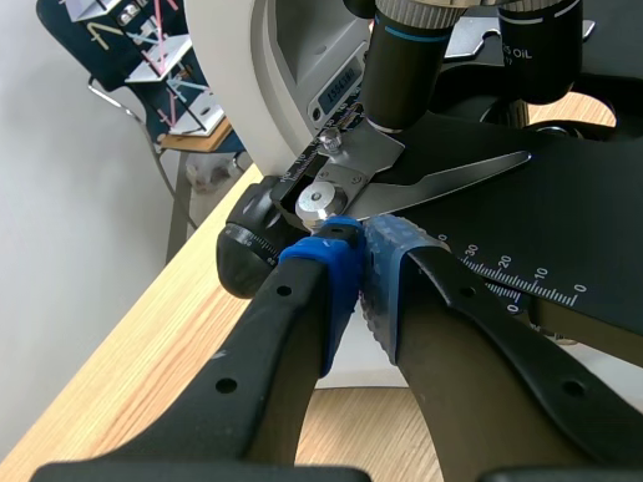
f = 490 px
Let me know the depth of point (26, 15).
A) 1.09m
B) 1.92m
A)
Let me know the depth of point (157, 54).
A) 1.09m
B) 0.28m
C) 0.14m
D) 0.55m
A)
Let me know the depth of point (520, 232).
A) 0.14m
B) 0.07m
A)
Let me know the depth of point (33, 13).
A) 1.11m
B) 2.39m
A)
